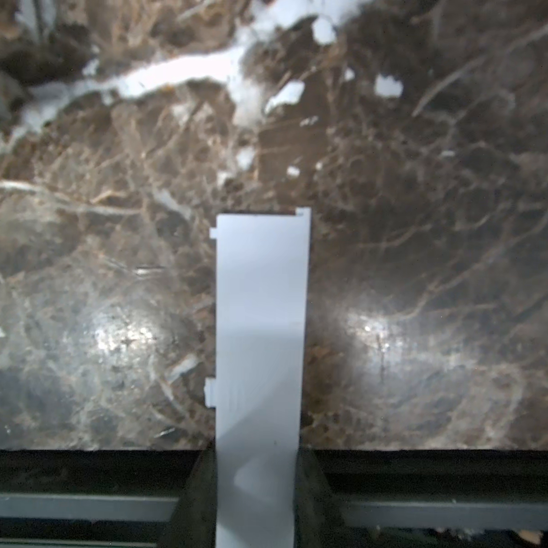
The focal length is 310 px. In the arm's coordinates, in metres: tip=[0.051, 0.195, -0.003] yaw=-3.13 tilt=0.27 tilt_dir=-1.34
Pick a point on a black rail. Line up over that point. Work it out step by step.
Black rail: pixel (11, 473)
Spot straight below the gripper: (256, 457)
Offset right in the image ≈ -0.082 m
Offset up in the image ≈ -0.010 m
Image right, in the arm's axes = (cos(yaw), sin(yaw)) = (cos(-3.13), sin(-3.13)) = (-1.000, -0.012)
Image up, in the arm's axes = (-sin(yaw), cos(yaw)) = (0.012, -1.000)
Move = offset right × image right + offset up × image up = -0.082 × (-1.000, -0.012) + (-0.010) × (0.012, -1.000) = (0.082, 0.011) m
New position = tip + move = (0.051, 0.195) + (0.082, 0.011) = (0.133, 0.206) m
Length of the move = √(0.082² + 0.011²) = 0.083 m
Already lined up (within 0.02 m)? 0.083 ≥ 0.02, so no
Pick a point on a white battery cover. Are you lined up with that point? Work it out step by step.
White battery cover: pixel (262, 309)
Spot straight below the gripper: (256, 457)
Offset right in the image ≈ 0.002 m
Offset up in the image ≈ 0.045 m
Image right, in the arm's axes = (cos(yaw), sin(yaw)) = (cos(-3.13), sin(-3.13)) = (-1.000, -0.012)
Image up, in the arm's axes = (-sin(yaw), cos(yaw)) = (0.012, -1.000)
Move = offset right × image right + offset up × image up = 0.002 × (-1.000, -0.012) + 0.045 × (0.012, -1.000) = (-0.001, -0.045) m
New position = tip + move = (0.051, 0.195) + (-0.001, -0.045) = (0.050, 0.150) m
Length of the move = √((-0.001)² + (-0.045)²) = 0.045 m
Lined up (within 0.02 m)? 0.045 ≥ 0.02, so no
